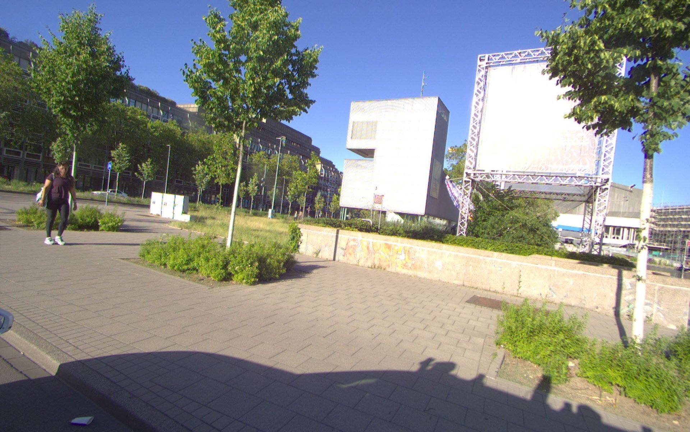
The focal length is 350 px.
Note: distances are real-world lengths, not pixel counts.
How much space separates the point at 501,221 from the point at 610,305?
817 centimetres

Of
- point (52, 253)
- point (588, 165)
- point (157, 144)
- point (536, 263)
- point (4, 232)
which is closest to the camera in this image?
point (52, 253)

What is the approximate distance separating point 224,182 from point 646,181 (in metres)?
28.0

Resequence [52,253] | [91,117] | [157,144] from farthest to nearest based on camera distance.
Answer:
[157,144] > [91,117] > [52,253]

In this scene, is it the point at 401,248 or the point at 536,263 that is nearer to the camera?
the point at 536,263

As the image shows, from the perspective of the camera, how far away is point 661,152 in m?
4.10

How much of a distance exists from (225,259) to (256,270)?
0.62 meters

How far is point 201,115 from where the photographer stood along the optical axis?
7.06 meters

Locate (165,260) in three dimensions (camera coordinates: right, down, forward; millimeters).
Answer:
(-3481, 649, 6804)

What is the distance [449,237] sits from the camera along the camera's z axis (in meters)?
14.5

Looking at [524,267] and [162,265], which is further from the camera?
[524,267]

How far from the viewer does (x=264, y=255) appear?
7196 mm

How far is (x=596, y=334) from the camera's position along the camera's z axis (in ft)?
18.8

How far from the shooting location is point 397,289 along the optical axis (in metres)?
7.31

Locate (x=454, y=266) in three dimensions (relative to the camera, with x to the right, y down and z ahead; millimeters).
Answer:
(2723, 981, 8941)

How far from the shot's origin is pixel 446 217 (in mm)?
40749

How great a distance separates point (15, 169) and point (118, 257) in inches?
2723

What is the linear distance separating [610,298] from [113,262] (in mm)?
9993

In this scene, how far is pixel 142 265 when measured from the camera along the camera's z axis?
22.5 feet

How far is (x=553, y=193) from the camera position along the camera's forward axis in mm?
18054

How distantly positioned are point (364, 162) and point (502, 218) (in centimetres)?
2307

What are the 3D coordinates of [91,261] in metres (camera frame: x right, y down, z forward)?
(-4.72, 0.63, 6.56)

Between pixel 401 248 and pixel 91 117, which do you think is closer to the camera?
pixel 401 248
